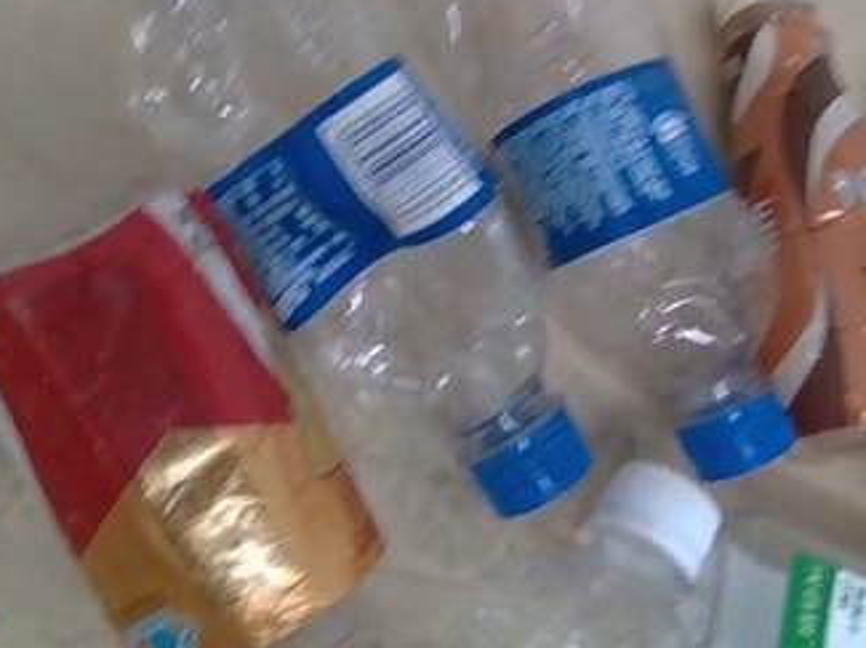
Return the name of the smaller real object: the blue cap located at x=728, y=438 or the blue label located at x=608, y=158. The blue cap.
Moving the blue cap located at x=728, y=438 horizontally to reach the bottle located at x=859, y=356: right or left? Right.
Versus the bottle, is the blue label further right or further left in the image? Left.
is the blue label down or up from the blue cap located at x=728, y=438 in the frame Up.
Ignoring horizontal offset, is the bottle down or up from the blue label in the frame? Down.
